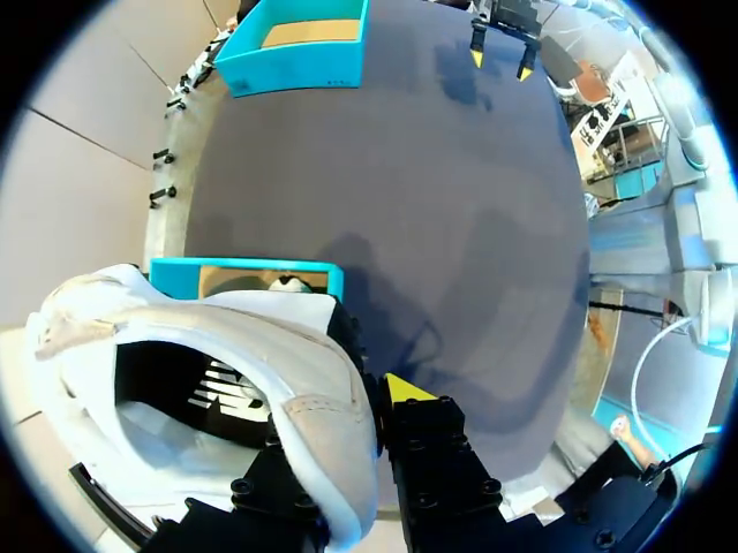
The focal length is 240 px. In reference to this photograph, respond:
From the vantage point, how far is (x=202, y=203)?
40.2 cm

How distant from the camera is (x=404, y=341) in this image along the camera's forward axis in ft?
1.41

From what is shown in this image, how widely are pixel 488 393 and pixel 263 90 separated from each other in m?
0.85

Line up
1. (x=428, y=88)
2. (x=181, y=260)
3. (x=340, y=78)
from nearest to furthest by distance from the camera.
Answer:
(x=181, y=260) < (x=340, y=78) < (x=428, y=88)

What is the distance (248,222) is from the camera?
0.41 meters

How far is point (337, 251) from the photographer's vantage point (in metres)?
0.42

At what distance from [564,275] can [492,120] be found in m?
0.41

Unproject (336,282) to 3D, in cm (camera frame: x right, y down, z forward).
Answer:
(-3.7, 0.1, 29.0)

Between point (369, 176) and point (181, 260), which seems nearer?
point (181, 260)

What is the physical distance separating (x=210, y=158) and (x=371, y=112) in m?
0.36

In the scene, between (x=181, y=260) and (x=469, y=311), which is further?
(x=469, y=311)

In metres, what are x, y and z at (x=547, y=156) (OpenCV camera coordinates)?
(0.468, -0.328, 0.441)

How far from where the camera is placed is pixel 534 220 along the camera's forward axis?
440 mm

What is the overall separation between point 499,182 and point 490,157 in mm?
62

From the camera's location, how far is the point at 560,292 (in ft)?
1.47

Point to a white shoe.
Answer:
(230,334)

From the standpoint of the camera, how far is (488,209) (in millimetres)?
433

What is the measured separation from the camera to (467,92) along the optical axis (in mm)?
426
